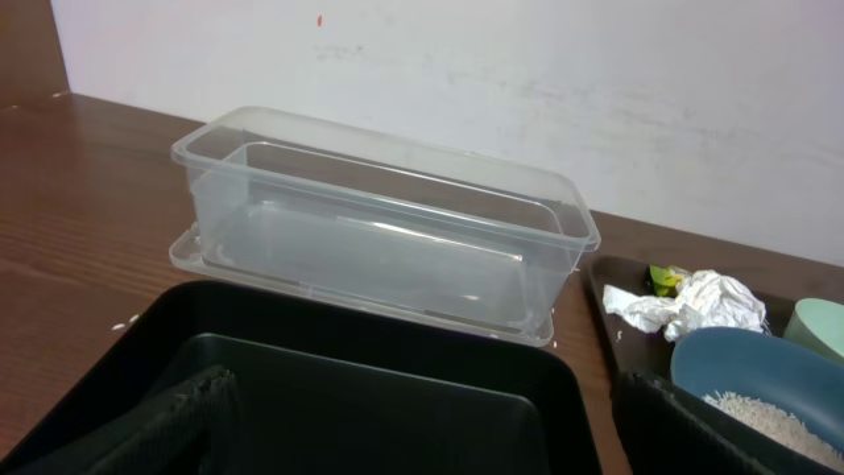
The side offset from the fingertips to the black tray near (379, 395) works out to 30 mm to the left.
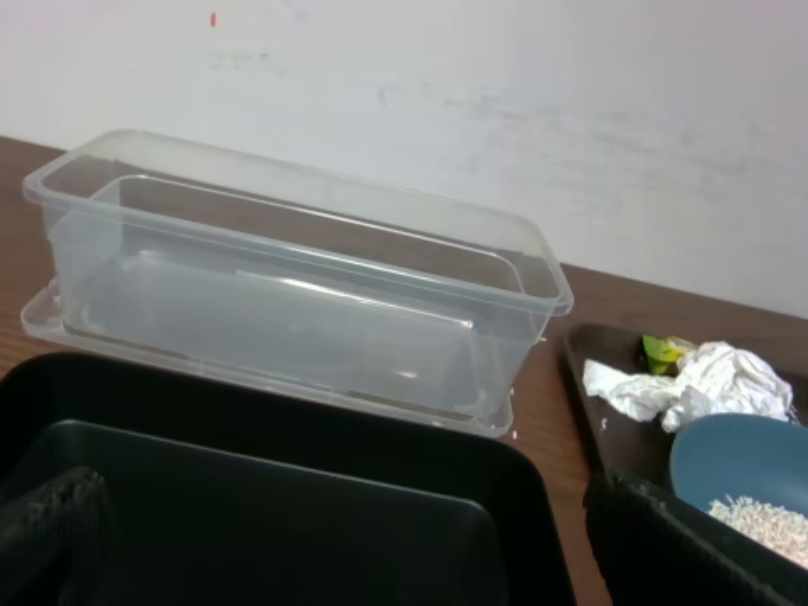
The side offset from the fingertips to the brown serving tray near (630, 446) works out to 193 mm to the right.
